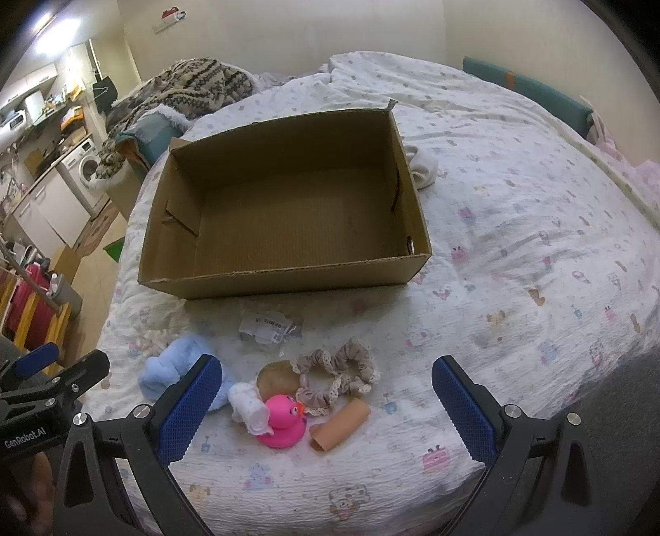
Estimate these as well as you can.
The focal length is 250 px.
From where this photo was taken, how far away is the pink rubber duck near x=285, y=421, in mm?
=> It's roughly 173 mm from the lens.
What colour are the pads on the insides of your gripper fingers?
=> Blue
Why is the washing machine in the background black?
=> The washing machine in the background is white, not black.
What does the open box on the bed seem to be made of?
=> Cardboard
